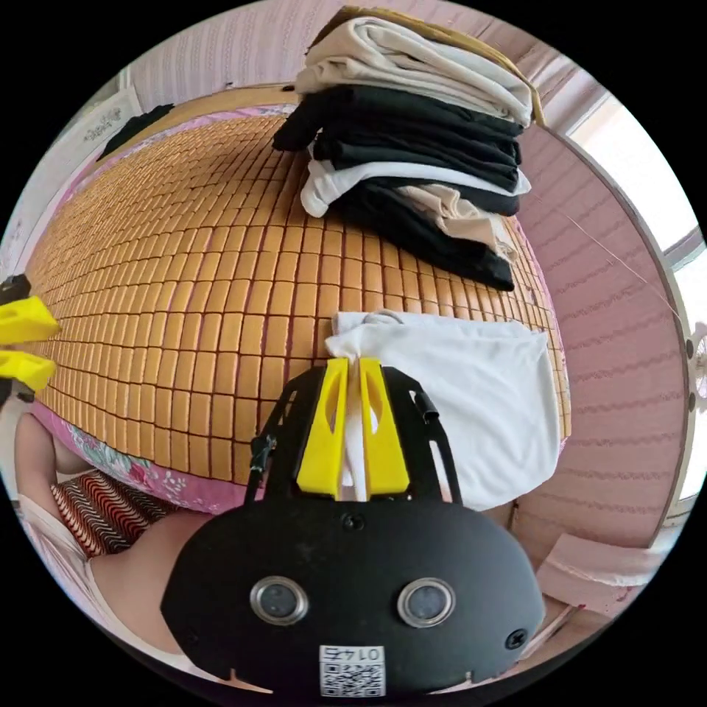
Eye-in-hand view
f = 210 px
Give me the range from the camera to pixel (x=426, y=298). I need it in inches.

10.0 in

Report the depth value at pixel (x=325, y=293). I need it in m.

0.226 m

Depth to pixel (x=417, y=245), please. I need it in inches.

9.7 in

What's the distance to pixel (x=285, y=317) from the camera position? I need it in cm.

21.2 cm

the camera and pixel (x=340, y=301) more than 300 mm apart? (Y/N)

N

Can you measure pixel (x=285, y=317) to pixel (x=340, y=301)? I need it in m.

0.064 m

